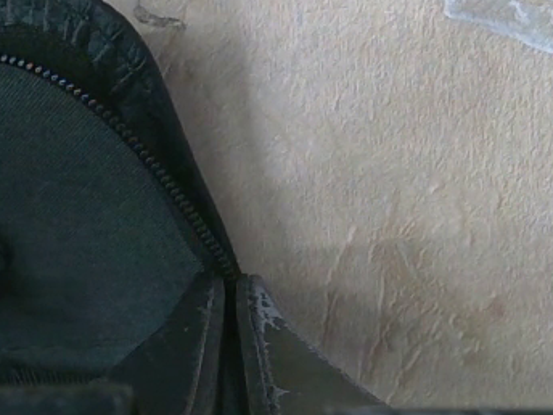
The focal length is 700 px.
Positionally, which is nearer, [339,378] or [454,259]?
[339,378]

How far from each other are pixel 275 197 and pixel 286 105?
20 millimetres

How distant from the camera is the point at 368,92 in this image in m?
0.142

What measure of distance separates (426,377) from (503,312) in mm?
22

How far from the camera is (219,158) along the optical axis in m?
0.154

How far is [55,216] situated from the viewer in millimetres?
154

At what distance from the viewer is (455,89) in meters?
0.137

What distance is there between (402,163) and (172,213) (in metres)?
0.049

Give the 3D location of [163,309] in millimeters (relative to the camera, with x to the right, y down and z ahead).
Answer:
(-26, 23, 157)

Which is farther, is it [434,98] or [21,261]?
[21,261]

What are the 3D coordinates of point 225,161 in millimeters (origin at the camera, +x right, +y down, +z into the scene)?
(-11, -10, 154)

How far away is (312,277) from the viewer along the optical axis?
15.4 centimetres

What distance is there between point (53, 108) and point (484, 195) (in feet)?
0.295

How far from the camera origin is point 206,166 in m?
0.156

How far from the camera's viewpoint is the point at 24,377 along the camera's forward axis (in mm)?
174

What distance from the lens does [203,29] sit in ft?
0.489

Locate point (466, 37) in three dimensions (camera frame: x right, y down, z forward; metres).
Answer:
(0.036, -0.033, 0.135)

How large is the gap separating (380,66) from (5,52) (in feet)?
0.257

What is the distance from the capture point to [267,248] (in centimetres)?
15.5

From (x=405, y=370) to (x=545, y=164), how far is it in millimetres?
52

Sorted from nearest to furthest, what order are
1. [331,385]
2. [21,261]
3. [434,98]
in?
1. [331,385]
2. [434,98]
3. [21,261]

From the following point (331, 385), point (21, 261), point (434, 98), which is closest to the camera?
point (331, 385)
